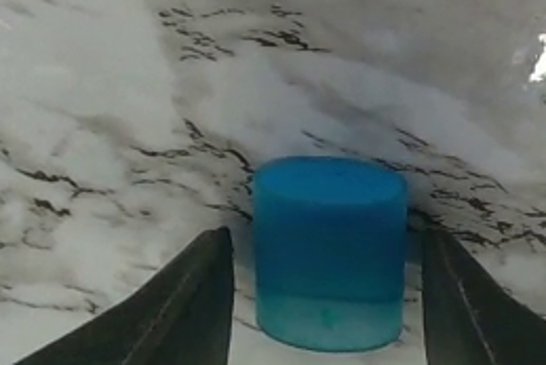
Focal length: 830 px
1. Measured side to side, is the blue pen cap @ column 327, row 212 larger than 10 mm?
Yes.
